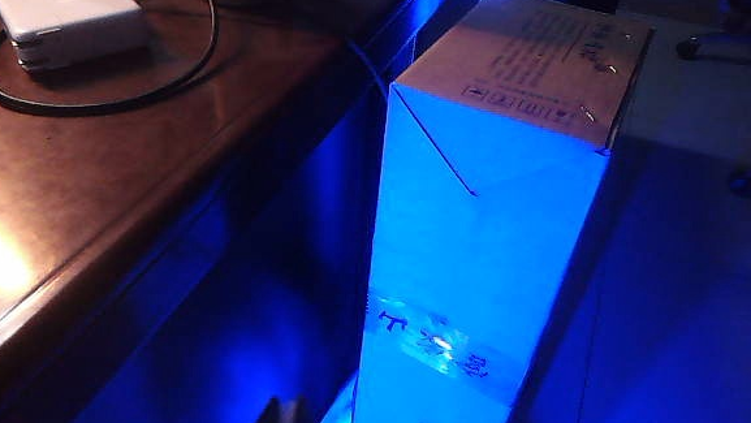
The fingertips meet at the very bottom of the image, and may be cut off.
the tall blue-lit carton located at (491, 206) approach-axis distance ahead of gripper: 208 millimeters
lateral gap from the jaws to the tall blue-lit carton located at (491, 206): 87 millimeters to the right
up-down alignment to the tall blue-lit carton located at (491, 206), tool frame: 101 millimeters down
